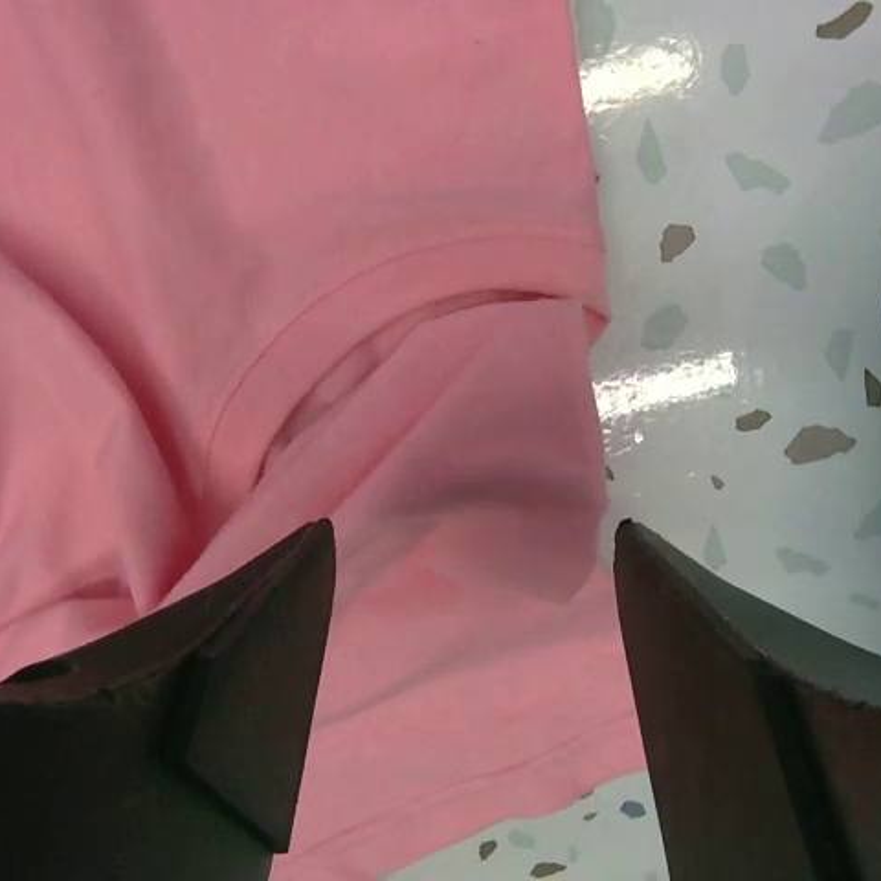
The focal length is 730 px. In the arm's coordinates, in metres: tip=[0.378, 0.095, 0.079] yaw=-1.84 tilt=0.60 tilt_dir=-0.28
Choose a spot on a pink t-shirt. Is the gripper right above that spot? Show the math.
Pink t-shirt: at (237, 270)
Spot straight below the gripper: (472, 464)
Error right in the picture ≈ -0.063 m
Error up in the picture ≈ 0.051 m
Picture right, in the arm's axes = (cos(yaw), sin(yaw)) = (cos(-1.84), sin(-1.84)) = (-0.266, -0.964)
Picture up, in the arm's axes = (-sin(yaw), cos(yaw)) = (0.964, -0.266)
Move = error right * picture right + error up * picture up = -0.063 * (-0.266, -0.964) + 0.051 * (0.964, -0.266) = (0.066, 0.047) m
Goal = tip + move = (0.378, 0.095) + (0.066, 0.047) = (0.444, 0.142) m
Length of the move = sqrt(0.066^2 + 0.047^2) = 0.081 m
Lined up (within 0.02 m)? 0.081 >= 0.02, so no
